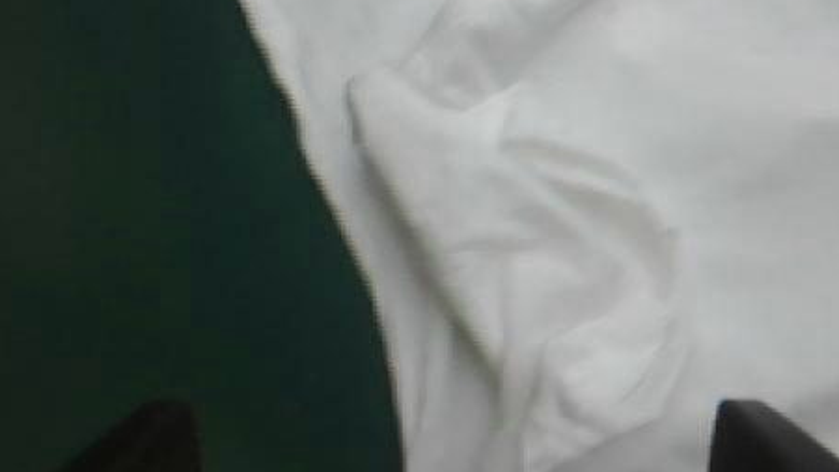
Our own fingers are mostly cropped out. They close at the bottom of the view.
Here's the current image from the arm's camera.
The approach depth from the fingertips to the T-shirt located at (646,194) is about 19.3 centimeters.
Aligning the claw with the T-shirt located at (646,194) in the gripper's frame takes 6.6 centimeters right and 3.0 centimeters down.
